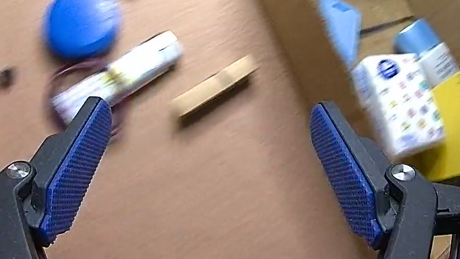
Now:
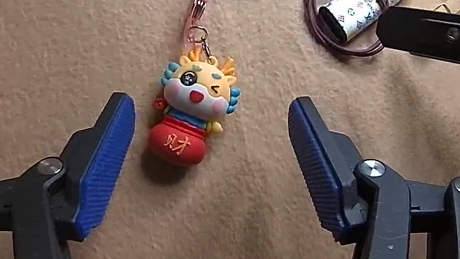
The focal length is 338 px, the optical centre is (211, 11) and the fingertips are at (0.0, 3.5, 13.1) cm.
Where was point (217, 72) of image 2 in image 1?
out of view
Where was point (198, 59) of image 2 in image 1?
out of view
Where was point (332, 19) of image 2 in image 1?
[61, 109]
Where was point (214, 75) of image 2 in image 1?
out of view
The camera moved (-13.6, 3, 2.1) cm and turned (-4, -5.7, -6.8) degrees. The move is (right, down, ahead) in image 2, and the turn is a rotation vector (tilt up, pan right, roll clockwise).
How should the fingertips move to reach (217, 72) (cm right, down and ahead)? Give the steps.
Same point in image 1: out of view, so can't triangulate
Depth: about 13.3 cm
Right of the camera = (x - centre x) * depth / focal length = (217 - 211) * 13.3 / 338 = 0.2 cm
Down from the camera = (y - centre y) * depth / focal length = (72 - 11) * 13.3 / 338 = 2.4 cm
From the fingertips = (right, down, depth) - fingertips = (0.2, 2.4, 13.3) - (0.0, 3.5, 13.1) = (0.2, -1.1, 0.2) cm
If I closed now, would that point be between the fingertips? maybe
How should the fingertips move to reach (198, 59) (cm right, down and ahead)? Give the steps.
Same point in image 1: out of view, so can't triangulate
Depth: about 13.9 cm
Right of the camera = (x - centre x) * depth / focal length = (198 - 211) * 13.9 / 338 = -0.5 cm
Down from the camera = (y - centre y) * depth / focal length = (59 - 11) * 13.9 / 338 = 2.0 cm
From the fingertips = (right, down, depth) - fingertips = (-0.5, 2.0, 13.9) - (0.0, 3.5, 13.1) = (-0.5, -1.5, 0.8) cm
If I closed now, would that point be between the fingertips? maybe
